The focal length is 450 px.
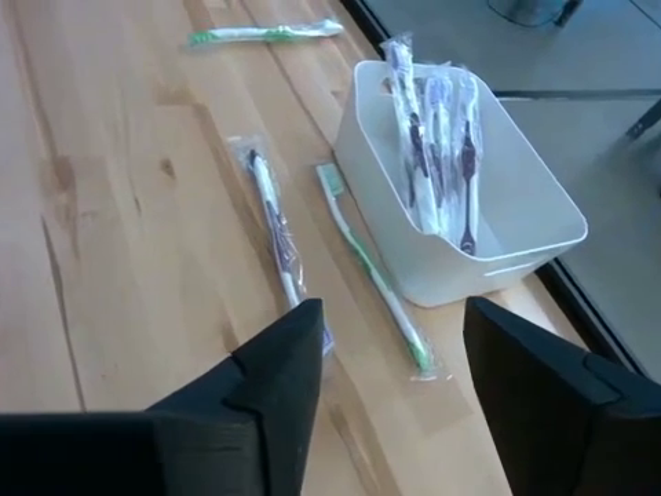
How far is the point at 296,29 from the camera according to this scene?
489 millimetres

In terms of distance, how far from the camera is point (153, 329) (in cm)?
27.4

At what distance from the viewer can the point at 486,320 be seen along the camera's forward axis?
0.296 feet

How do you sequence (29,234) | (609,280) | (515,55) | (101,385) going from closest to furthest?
(101,385) → (29,234) → (609,280) → (515,55)

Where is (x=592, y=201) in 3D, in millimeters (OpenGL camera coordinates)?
(1286, 227, -2100)

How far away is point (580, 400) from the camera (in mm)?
59

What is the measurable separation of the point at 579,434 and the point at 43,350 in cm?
27.0

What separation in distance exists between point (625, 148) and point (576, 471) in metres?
3.06

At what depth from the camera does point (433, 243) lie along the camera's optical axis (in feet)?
0.95

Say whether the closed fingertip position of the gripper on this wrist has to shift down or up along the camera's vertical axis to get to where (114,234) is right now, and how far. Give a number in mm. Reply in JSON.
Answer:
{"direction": "up", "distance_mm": 26}

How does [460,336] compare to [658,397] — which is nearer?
[658,397]

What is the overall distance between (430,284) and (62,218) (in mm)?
247

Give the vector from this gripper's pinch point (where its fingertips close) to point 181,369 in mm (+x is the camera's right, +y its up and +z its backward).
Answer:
(-104, -53, -157)

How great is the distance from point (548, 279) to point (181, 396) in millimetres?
392

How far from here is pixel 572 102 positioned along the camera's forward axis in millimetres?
2620

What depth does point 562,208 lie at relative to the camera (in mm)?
343

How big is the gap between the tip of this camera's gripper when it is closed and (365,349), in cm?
20.5

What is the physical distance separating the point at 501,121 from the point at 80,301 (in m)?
0.35

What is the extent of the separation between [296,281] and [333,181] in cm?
10.0

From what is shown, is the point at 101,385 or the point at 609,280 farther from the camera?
the point at 609,280

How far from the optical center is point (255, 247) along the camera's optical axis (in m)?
0.33

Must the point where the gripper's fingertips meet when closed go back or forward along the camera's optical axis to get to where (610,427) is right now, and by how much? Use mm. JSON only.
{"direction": "back", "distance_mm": 55}

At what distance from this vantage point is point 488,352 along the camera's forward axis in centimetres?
9.0

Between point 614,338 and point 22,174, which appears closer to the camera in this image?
point 22,174

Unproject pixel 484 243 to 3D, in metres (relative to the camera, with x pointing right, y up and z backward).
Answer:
(0.139, 0.004, -0.396)

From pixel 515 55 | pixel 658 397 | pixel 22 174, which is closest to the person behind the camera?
pixel 658 397

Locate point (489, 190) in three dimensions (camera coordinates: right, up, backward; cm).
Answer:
(14.7, 5.3, -40.3)
